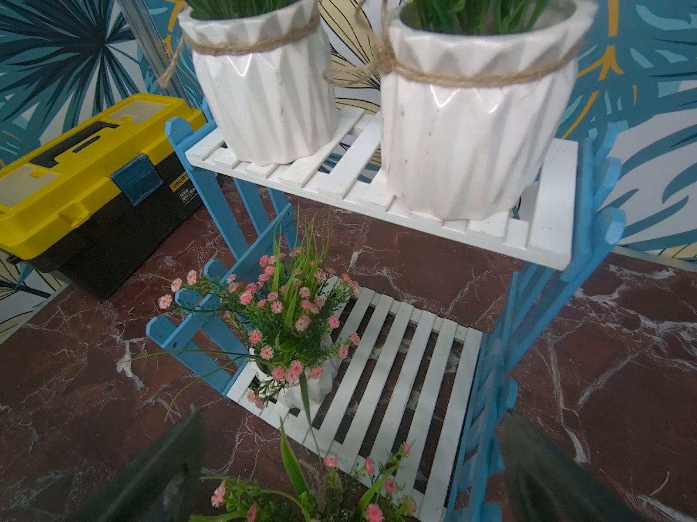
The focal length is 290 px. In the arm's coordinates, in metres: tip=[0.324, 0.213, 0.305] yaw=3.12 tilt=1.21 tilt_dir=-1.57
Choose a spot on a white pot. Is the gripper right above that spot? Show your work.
White pot: at (466, 140)
Spot straight below the gripper: (372, 511)
Offset right in the picture ≈ 0.053 m
Offset up in the picture ≈ 0.095 m
Picture right, in the arm's axes = (cos(yaw), sin(yaw)) = (cos(3.12), sin(3.12)) = (-1.000, 0.022)
Picture up, in the arm's axes = (-sin(yaw), cos(yaw)) = (-0.022, -1.000)
Move = offset right × picture right + offset up × picture up = 0.053 × (-1.000, 0.022) + 0.095 × (-0.022, -1.000) = (-0.055, -0.094) m
Goal = tip + move = (0.324, 0.213) + (-0.055, -0.094) = (0.269, 0.119) m
Distance to move = √((-0.055)² + (-0.094)²) = 0.109 m
Lined up (within 0.02 m)? 0.109 ≥ 0.02, so no
